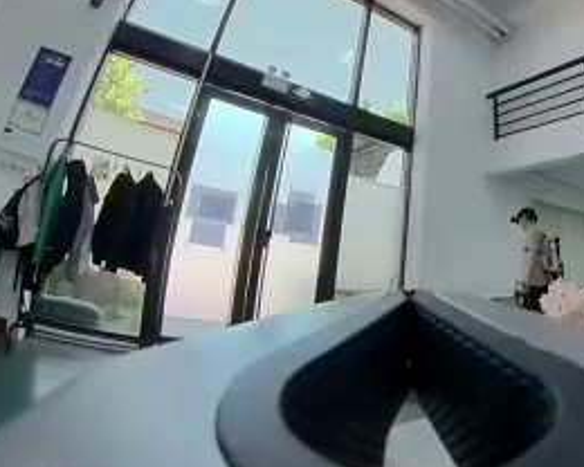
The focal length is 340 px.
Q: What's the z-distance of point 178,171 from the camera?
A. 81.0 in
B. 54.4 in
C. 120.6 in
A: C
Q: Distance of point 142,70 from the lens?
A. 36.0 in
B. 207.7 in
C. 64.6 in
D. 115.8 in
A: D
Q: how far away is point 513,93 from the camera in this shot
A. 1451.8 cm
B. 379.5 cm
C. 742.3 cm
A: B
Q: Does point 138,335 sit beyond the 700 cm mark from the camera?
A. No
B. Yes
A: A
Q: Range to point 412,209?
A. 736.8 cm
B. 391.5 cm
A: B
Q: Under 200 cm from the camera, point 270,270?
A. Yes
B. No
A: B
